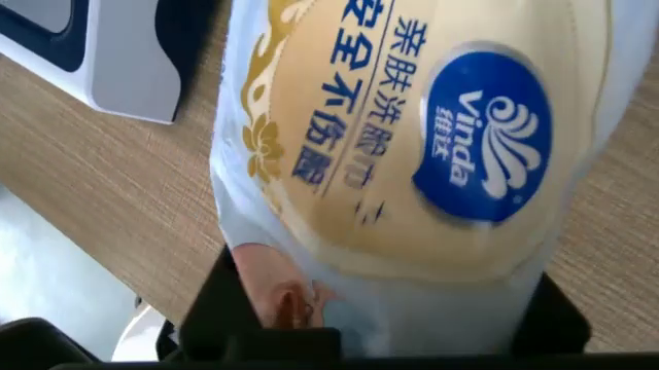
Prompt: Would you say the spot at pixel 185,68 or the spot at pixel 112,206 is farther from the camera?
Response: The spot at pixel 112,206.

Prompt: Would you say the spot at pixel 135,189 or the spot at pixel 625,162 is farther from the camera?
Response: The spot at pixel 135,189.

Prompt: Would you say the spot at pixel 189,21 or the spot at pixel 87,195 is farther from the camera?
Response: The spot at pixel 87,195.

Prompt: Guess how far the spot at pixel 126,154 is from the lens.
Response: The depth is 0.192m.

